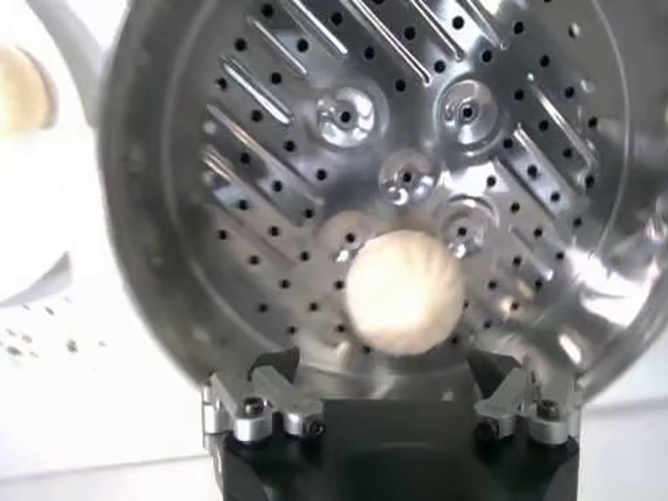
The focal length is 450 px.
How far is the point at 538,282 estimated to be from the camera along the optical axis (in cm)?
29.7

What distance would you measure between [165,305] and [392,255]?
0.124 meters

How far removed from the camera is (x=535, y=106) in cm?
26.3

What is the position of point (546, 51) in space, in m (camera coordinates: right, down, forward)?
(0.123, -0.115, 0.253)

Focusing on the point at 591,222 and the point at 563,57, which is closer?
the point at 563,57

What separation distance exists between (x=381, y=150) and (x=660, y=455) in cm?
46.0

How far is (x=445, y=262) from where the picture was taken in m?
0.263

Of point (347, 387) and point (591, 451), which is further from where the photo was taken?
point (591, 451)

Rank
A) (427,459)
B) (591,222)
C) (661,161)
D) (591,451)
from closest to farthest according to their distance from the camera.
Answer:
(427,459)
(661,161)
(591,222)
(591,451)

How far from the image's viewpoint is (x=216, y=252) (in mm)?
288

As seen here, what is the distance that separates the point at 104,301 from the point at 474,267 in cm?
36.0

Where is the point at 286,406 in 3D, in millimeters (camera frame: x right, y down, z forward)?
(-16, 52, 151)

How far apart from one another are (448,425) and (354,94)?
18.5 cm

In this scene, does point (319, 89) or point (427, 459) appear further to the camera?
point (319, 89)

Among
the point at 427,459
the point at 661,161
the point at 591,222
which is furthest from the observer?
the point at 591,222

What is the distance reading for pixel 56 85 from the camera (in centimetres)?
37.2

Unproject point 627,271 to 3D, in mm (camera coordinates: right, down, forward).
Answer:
(175, 12, 256)

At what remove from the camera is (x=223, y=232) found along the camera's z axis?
0.936ft

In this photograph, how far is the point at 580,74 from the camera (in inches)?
10.12

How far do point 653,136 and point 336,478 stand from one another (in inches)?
10.05

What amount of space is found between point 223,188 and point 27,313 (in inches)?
12.44

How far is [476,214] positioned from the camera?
28.3 cm

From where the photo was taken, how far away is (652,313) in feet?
0.767
